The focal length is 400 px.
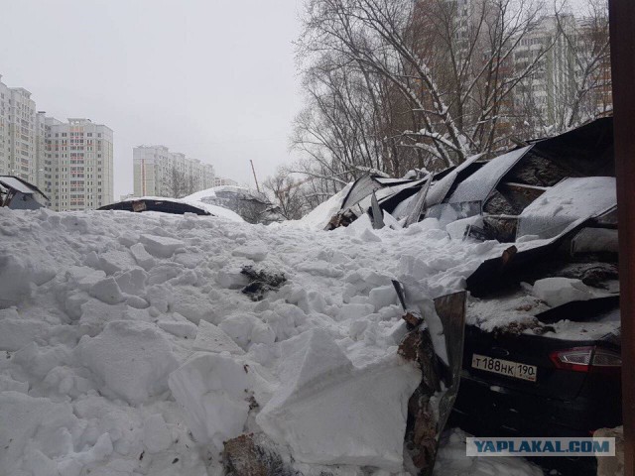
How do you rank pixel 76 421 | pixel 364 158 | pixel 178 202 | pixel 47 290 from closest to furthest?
pixel 76 421
pixel 47 290
pixel 178 202
pixel 364 158

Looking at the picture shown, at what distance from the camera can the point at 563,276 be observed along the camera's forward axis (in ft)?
9.70

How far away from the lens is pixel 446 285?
3611 millimetres

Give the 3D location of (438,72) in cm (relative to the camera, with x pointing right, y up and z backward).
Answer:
(590, 809, -1977)

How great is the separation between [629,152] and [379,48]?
1869 cm

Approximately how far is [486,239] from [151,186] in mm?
39790

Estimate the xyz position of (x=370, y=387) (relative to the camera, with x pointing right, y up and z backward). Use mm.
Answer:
(335, -944, -2551)

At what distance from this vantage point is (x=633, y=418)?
55.8 inches

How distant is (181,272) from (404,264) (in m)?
2.33

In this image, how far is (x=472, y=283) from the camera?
3371mm

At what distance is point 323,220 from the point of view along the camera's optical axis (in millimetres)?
11266

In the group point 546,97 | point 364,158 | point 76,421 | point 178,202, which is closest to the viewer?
point 76,421

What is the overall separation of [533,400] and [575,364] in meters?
0.34

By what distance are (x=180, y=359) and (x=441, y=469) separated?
182 centimetres

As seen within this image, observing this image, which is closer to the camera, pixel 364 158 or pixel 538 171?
pixel 538 171

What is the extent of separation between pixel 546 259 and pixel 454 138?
576 inches

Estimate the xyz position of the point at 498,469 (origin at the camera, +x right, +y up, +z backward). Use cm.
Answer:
(113, -144, -251)

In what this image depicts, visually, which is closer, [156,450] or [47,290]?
[156,450]

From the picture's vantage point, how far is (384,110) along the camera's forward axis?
22719 millimetres

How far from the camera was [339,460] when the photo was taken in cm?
229

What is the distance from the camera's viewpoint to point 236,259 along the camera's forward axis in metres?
4.50

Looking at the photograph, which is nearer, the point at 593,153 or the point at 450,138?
the point at 593,153

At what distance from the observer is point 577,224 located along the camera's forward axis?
10.4 feet
